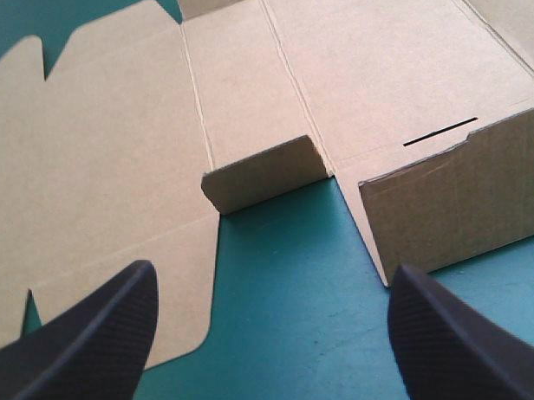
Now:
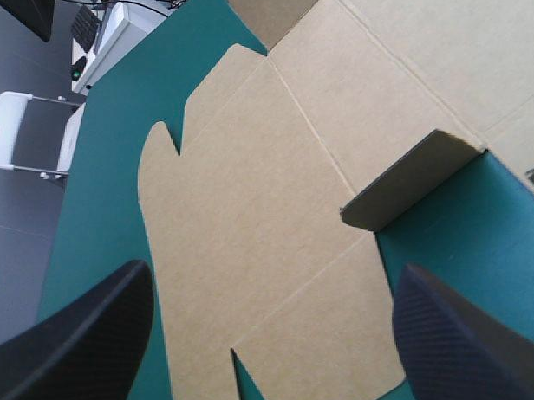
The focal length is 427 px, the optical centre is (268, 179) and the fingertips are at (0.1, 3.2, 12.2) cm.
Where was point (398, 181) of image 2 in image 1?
[260, 170]
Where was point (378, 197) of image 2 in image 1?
[239, 178]
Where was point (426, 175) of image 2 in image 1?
[282, 175]
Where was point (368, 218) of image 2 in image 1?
[222, 197]
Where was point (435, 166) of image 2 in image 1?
[293, 171]
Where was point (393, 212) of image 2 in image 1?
[243, 200]
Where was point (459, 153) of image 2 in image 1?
[313, 167]
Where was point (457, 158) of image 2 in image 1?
[311, 171]
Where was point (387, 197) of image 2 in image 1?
[246, 182]
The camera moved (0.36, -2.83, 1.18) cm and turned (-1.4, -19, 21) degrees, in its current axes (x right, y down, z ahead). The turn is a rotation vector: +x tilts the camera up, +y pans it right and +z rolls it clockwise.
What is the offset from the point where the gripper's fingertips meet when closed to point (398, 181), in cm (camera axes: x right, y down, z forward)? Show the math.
In image 1: (260, 170)
Lens distortion: small
Without the rotation = (260, 170) rotated by (1.4, 19, -21) degrees = (398, 136)
Shift in y = 136 - 181 = -45 px
Pixels from centre = 136 - 179 = -43 px
Depth = (focal length * move down - pixels from centre * move ahead) / shift = (427 * (-2.83) - (-43) * 1.18) / (-45) = (-1208.41 - (-50.74)) / (-45) = -1157.67 / (-45) = 25.7 cm
Right of the camera = (x - centre x) * depth / focal length = (398 - 268) * 25.7 / 427 = 7.8 cm
Down from the camera = (y - centre y) * depth / focal length = (181 - 179) * 25.7 / 427 = 0.1 cm
Offset = (right, down, depth) - fingertips = (7.8, 0.1, 25.7) - (0.1, 3.2, 12.2) = (7.7, -3.1, 13.5) cm
Would closing now pinch that exact spot? no
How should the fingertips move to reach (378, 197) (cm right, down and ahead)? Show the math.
In image 1: (239, 178)
Lens distortion: small
Without the rotation = (239, 178) rotated by (1.4, 19, -21) degrees = (380, 152)
Shift in y = 152 - 197 = -45 px
Pixels from centre = 152 - 179 = -27 px
Depth = (focal length * move down - pixels from centre * move ahead) / shift = (427 * (-2.83) - (-27) * 1.18) / (-45) = (-1208.41 - (-31.86)) / (-45) = -1176.55 / (-45) = 26.1 cm
Right of the camera = (x - centre x) * depth / focal length = (378 - 268) * 26.1 / 427 = 6.7 cm
Down from the camera = (y - centre y) * depth / focal length = (197 - 179) * 26.1 / 427 = 1.1 cm
Offset = (right, down, depth) - fingertips = (6.7, 1.1, 26.1) - (0.1, 3.2, 12.2) = (6.6, -2.1, 13.9) cm
Would closing now pinch that exact spot? no
